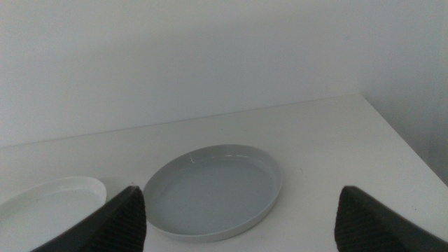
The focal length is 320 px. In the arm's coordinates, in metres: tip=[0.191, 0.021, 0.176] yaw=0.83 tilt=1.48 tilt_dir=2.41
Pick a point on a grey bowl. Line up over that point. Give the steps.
Grey bowl: at (211, 192)
Where the gripper would land: below the image
Gap right in the image ≈ -0.051 m
Gap up in the image ≈ 0.246 m
Image right, in the arm's axes = (cos(yaw), sin(yaw)) = (cos(0.83), sin(0.83)) = (0.675, 0.738)
Image up, in the arm's axes = (-sin(yaw), cos(yaw)) = (-0.738, 0.675)
Move = gap right × image right + gap up × image up = -0.051 × (0.675, 0.738) + 0.246 × (-0.738, 0.675) = (-0.216, 0.128) m
New position = tip + move = (0.191, 0.021) + (-0.216, 0.128) = (-0.025, 0.149) m
Distance to move = √((-0.216)² + 0.128²) = 0.251 m
Lined up already (within 0.02 m)? 0.251 ≥ 0.02, so no
